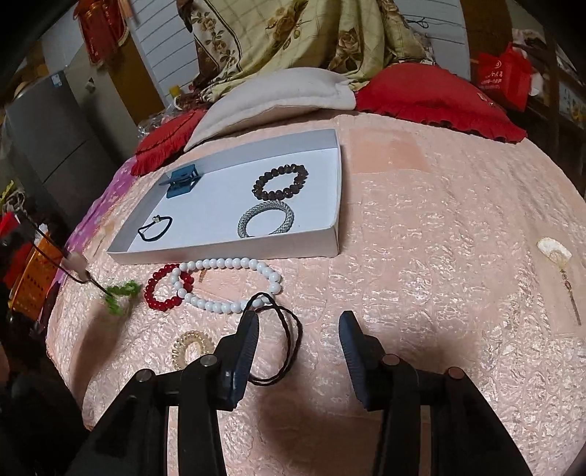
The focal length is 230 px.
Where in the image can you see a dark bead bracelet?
(281, 181)

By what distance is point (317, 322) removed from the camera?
0.16 meters

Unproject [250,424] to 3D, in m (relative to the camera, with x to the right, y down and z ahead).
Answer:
(-0.030, 0.115, 0.121)

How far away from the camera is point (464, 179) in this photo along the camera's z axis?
0.21 metres

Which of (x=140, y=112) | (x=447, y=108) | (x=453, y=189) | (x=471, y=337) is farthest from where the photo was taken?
(x=140, y=112)

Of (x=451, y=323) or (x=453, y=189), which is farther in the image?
(x=453, y=189)

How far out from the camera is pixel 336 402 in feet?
0.40

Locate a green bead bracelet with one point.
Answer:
(122, 291)

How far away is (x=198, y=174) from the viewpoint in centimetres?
37.9

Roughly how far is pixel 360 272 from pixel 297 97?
1.301 feet

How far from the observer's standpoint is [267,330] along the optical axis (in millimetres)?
166

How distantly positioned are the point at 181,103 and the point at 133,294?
3.564ft

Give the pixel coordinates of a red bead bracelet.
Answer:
[167,287]

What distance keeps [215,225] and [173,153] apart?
46.9 cm

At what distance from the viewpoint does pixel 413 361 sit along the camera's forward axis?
122mm

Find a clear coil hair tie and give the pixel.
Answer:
[192,348]

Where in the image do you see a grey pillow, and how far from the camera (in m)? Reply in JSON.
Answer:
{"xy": [274, 99], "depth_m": 0.393}

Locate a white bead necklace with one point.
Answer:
[234,285]

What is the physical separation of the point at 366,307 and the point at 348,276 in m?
0.03

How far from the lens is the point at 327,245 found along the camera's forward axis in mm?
181

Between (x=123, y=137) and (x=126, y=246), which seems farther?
(x=123, y=137)

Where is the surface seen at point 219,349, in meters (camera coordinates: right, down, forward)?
(-0.031, 0.038, 0.085)

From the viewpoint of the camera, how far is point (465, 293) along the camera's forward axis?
0.445 ft
